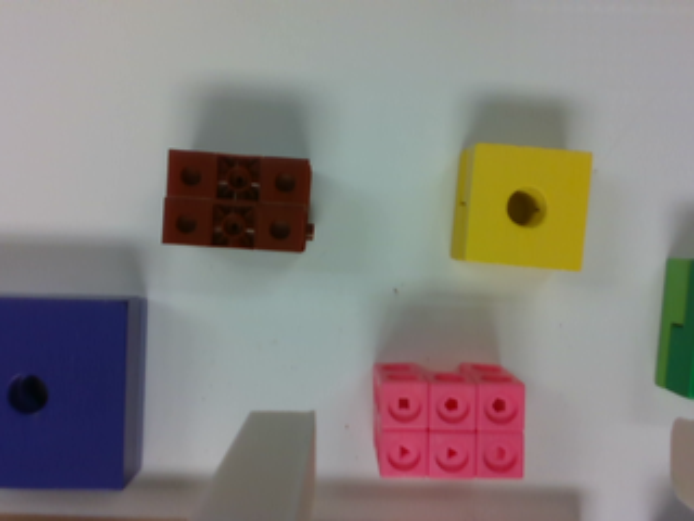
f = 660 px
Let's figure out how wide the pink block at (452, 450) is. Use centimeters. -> 1.9cm
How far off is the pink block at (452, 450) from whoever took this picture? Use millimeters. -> 275mm
